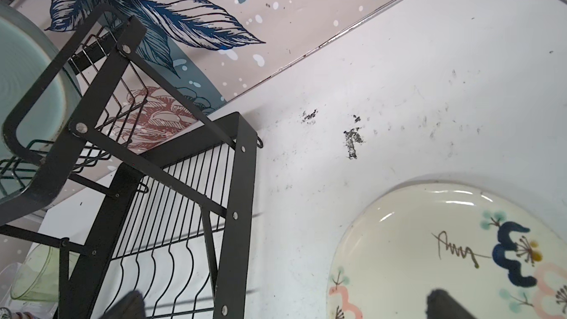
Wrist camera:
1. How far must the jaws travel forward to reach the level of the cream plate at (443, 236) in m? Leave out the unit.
0.133
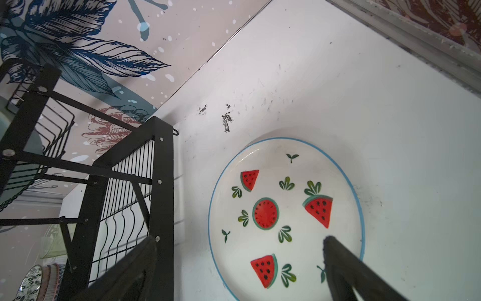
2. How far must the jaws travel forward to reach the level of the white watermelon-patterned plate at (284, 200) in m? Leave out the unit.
0.117
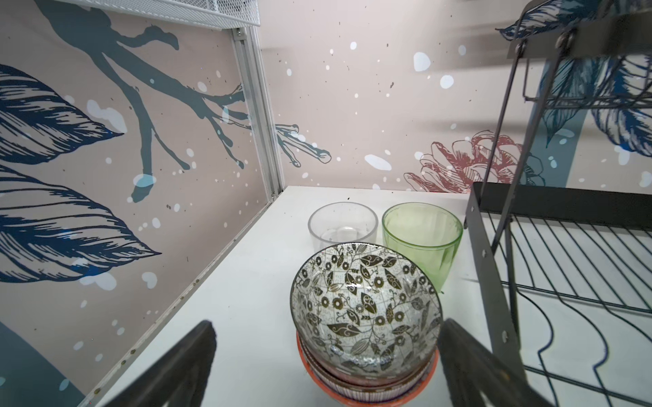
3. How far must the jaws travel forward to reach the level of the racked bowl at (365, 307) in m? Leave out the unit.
0.093
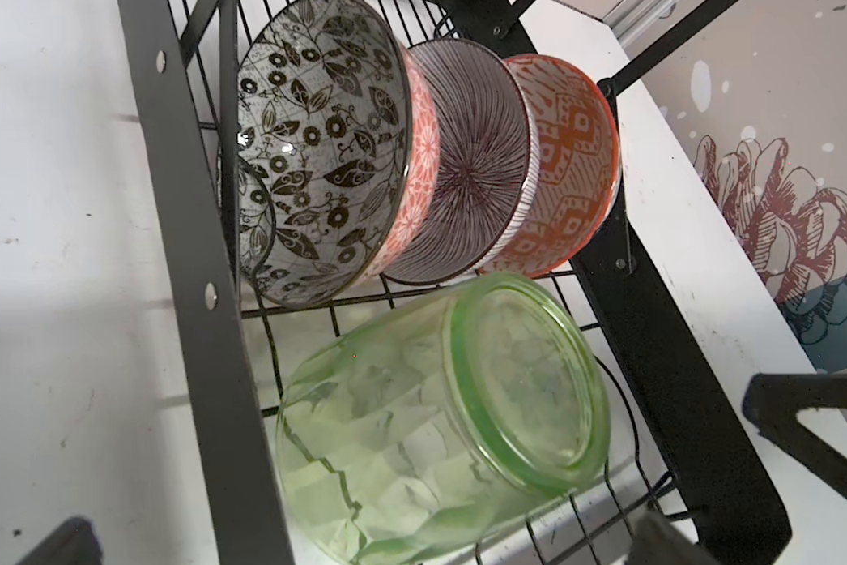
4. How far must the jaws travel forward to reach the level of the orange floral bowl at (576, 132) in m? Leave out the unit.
0.213
